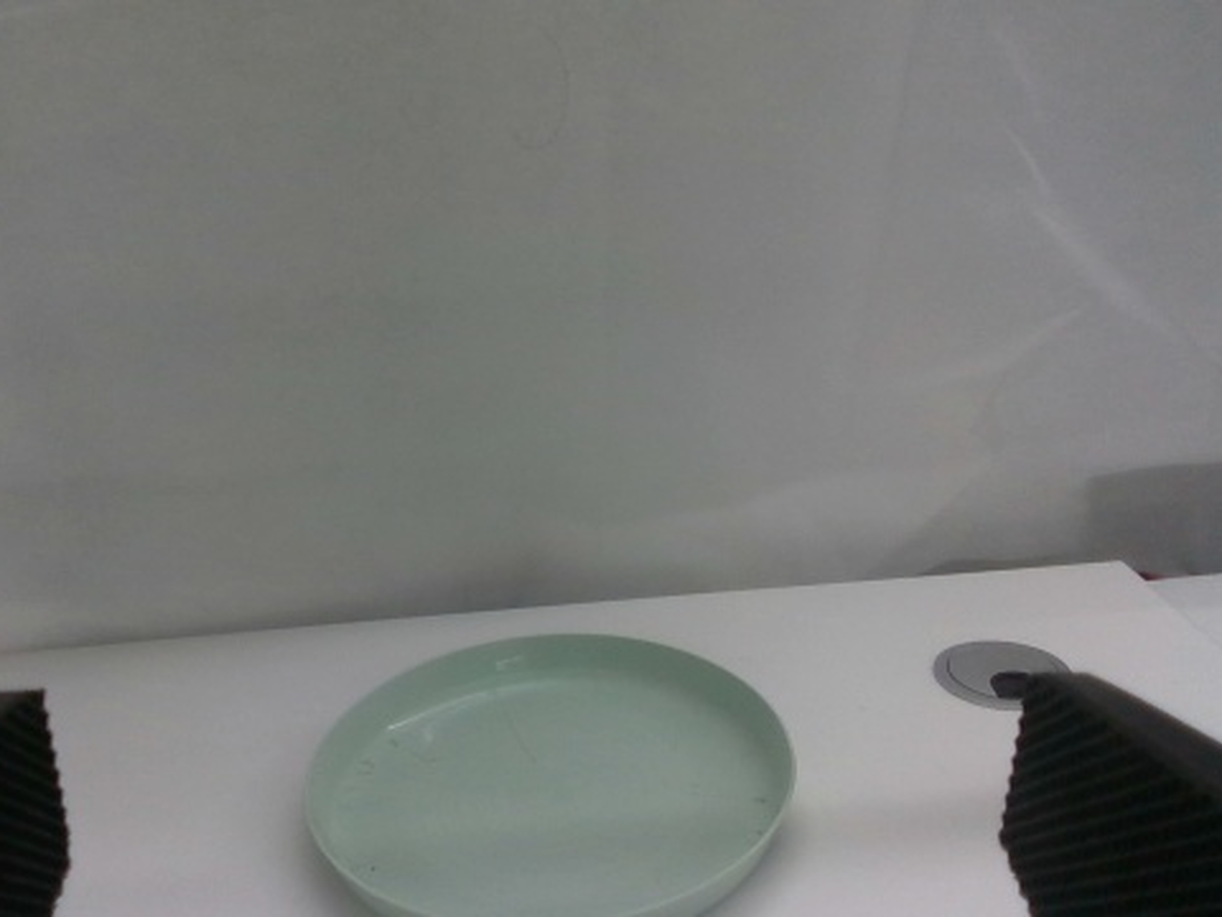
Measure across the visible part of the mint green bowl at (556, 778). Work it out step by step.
Actual size ≈ 18.5 cm
Opposite edges: (311, 775), (793, 775)
Size in the image = 793 - 311 = 482 px
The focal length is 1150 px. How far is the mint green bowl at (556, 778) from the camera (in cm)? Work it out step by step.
Distance = focal length * actual size / size in the image = 1150 * 18.5 / 482 = 44.1 cm
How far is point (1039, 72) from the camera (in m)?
0.561
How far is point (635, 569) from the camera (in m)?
0.633
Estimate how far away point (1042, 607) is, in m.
0.567
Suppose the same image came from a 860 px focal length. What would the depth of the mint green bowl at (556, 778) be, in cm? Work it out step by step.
Distance = focal length * actual size / size in the image = 860 * 18.5 / 482 = 33.0 cm
